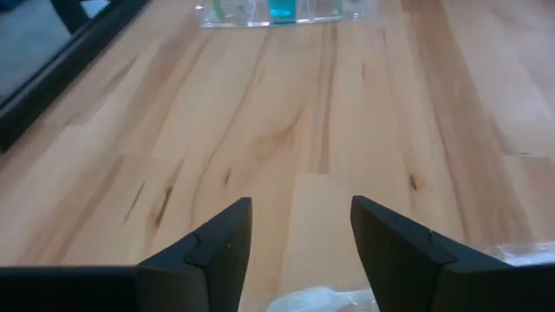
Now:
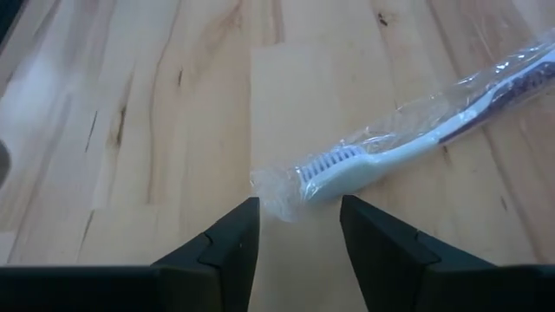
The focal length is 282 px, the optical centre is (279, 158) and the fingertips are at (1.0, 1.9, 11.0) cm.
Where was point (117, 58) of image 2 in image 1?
[173, 139]
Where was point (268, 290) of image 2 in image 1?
out of view
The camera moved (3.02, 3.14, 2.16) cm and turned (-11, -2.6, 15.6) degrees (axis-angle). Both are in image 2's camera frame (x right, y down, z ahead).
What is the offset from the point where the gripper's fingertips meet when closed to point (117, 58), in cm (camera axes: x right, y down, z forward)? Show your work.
Match in image 1: (173, 139)
Lens distortion: small
Without the rotation = (173, 139) rotated by (11, 2.6, -15.6) degrees = (177, 113)
Shift in x = 177 - 117 = 60 px
Pixels from centre = 177 - 279 = -102 px
Depth = (focal length * move right - pixels from centre * move ahead) / shift = (282 * 3.02 - (-102) * 2.16) / 60 = (851.64 - (-220.32)) / 60 = 1071.96 / 60 = 17.9 cm
Right of the camera = (x - centre x) * depth / focal length = (117 - 279) * 17.9 / 282 = -10.3 cm
Down from the camera = (y - centre y) * depth / focal length = (58 - 158) * 17.9 / 282 = -6.3 cm
Offset = (right, down, depth) - fingertips = (-10.3, -6.3, 17.9) - (1.0, 1.9, 11.0) = (-11.3, -8.2, 6.9) cm
Would closing now pinch that exact spot? no
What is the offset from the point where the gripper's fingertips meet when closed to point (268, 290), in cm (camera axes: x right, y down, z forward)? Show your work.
Match in image 1: out of view, so can't triangulate
Estimated depth ≈ 10.4 cm
Right of the camera = (x - centre x) * depth / focal length = (268 - 279) * 10.4 / 282 = -0.4 cm
Down from the camera = (y - centre y) * depth / focal length = (290 - 158) * 10.4 / 282 = 4.9 cm
Offset = (right, down, depth) - fingertips = (-0.4, 4.9, 10.4) - (1.0, 1.9, 11.0) = (-1.4, 3.0, -0.6) cm
Would closing now pinch that exact spot? no
